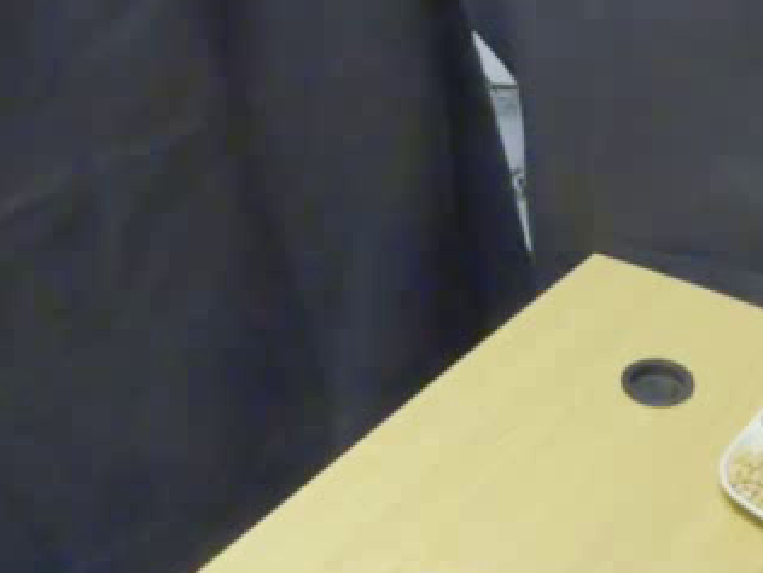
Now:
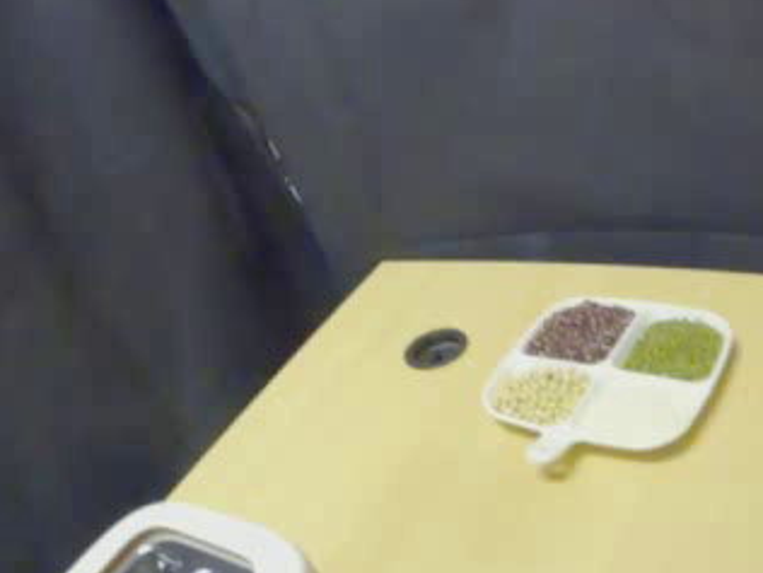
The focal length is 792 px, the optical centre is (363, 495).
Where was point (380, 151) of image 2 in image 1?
[636, 136]
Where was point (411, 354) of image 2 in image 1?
[627, 379]
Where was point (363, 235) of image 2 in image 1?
[576, 218]
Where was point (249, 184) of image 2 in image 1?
[475, 130]
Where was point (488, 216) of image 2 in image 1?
[726, 239]
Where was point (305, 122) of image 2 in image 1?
[561, 80]
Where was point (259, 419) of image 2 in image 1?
[440, 408]
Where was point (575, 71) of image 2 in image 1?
out of view
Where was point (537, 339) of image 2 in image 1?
out of view
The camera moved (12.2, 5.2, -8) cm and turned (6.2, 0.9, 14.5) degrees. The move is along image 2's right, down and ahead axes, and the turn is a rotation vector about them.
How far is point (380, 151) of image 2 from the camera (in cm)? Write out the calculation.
In image 1: (636, 136)
Lens distortion: too large to triangulate
Depth by eye ≈ 71.4 cm
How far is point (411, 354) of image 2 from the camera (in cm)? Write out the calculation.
In image 1: (627, 379)
Lens distortion: too large to triangulate
Depth by eye ≈ 64.7 cm
